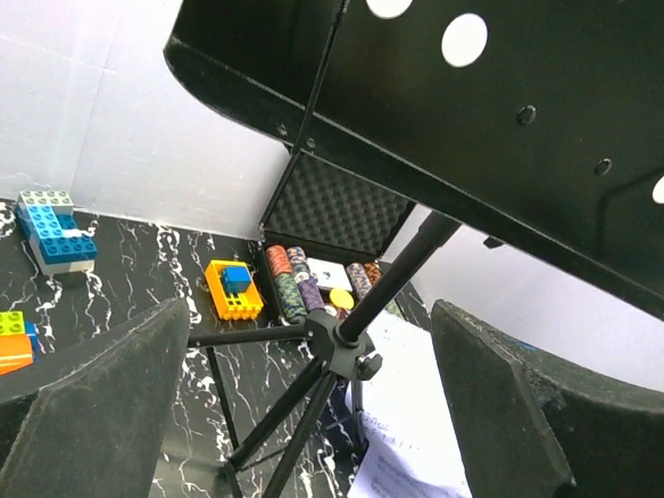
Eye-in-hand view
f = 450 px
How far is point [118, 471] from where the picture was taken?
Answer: about 9.5 centimeters
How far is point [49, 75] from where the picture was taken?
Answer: about 55.9 centimeters
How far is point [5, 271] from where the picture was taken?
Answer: about 55.3 centimeters
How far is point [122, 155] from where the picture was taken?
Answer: about 66.8 centimeters
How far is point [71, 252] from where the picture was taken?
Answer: about 58.2 centimeters
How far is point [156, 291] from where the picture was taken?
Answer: about 66.1 centimeters
